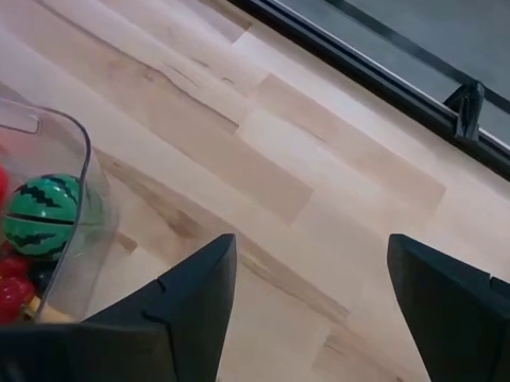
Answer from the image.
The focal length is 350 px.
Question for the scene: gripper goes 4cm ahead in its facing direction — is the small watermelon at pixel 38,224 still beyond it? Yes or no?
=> yes
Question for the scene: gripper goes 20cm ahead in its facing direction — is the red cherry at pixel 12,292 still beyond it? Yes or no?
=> no
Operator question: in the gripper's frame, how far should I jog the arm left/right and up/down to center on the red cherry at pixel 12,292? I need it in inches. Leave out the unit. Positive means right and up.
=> (-7.6, -3.5)
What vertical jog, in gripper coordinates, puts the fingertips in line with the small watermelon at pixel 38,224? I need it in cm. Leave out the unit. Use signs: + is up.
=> -4.5
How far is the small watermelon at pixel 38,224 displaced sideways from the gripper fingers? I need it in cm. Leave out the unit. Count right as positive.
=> -17.5
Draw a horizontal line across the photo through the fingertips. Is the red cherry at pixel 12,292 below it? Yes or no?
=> yes
